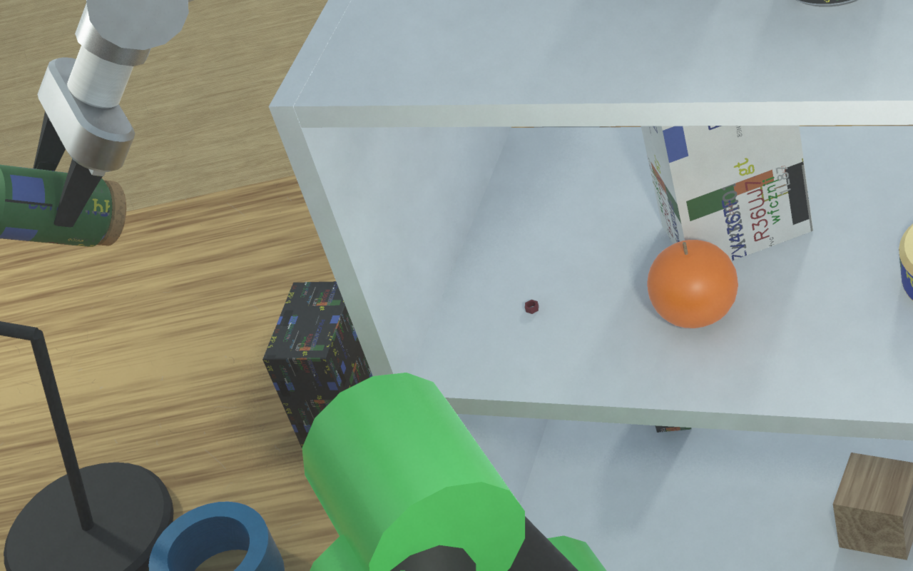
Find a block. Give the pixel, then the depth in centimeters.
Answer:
(875, 506), 138.0 centimeters

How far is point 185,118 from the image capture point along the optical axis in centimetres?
356.0

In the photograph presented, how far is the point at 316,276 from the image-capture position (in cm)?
186.1

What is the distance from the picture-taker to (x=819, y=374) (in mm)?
1205

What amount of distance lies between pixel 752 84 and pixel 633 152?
41.2 cm

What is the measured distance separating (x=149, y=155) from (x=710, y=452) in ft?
7.122

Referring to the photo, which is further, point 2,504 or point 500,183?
point 2,504

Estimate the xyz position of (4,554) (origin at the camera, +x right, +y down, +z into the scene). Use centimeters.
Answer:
(-42.3, 25.2, 165.0)

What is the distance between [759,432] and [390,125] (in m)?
0.579

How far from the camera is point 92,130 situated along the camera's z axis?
1.582 meters

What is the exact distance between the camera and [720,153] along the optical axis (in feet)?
4.071

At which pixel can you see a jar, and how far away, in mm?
(40,206), 1647 mm

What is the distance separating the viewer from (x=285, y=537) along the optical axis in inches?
63.04

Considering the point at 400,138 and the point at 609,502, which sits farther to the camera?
the point at 609,502

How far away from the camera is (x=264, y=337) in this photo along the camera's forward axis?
1810mm

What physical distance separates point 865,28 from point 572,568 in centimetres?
41.4

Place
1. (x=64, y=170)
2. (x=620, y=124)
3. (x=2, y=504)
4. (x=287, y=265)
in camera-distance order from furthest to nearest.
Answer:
1. (x=64, y=170)
2. (x=287, y=265)
3. (x=2, y=504)
4. (x=620, y=124)

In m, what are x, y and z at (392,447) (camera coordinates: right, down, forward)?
(-0.038, 0.097, 1.057)

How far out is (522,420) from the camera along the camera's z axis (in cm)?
154.0
